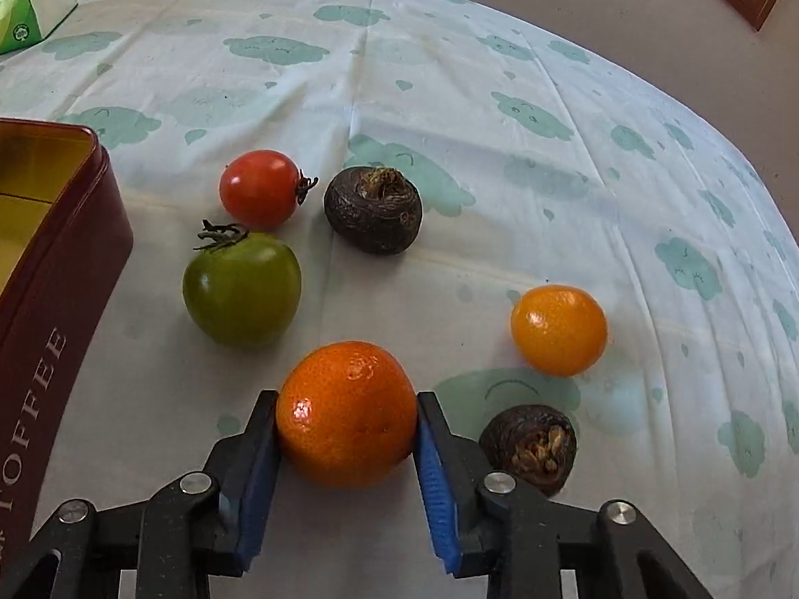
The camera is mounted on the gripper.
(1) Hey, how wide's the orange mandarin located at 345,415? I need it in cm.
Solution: roughly 3.6 cm
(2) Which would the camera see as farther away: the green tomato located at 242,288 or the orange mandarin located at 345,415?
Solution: the green tomato
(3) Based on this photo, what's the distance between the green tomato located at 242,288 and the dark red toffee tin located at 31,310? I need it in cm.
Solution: roughly 6.2 cm
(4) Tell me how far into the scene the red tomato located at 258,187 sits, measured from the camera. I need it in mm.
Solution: roughly 148 mm
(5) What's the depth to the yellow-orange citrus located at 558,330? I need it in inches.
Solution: roughly 5.3 in
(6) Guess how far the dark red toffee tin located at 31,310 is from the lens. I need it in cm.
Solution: roughly 8.8 cm
